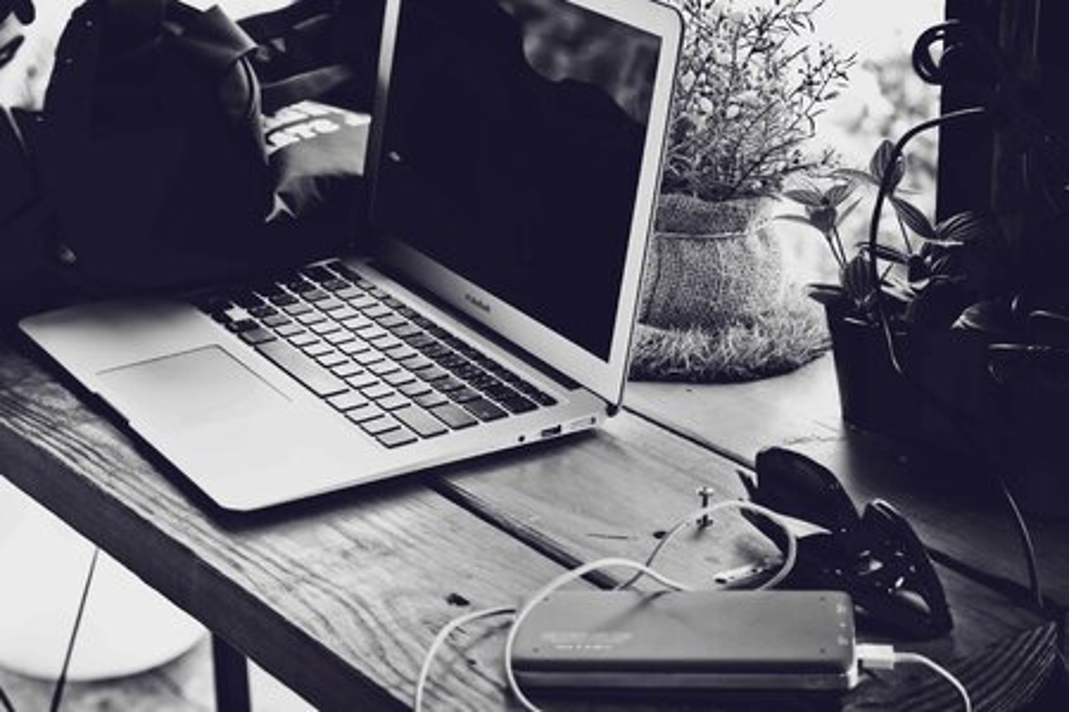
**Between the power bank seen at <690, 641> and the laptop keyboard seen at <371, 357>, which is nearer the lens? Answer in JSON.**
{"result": "power bank"}

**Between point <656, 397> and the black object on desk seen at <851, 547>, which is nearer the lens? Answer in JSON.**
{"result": "black object on desk seen at <851, 547>"}

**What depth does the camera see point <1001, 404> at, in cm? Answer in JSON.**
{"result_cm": 150}

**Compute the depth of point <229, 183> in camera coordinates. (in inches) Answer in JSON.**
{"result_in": 68}

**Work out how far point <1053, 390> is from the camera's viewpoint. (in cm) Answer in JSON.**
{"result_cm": 147}

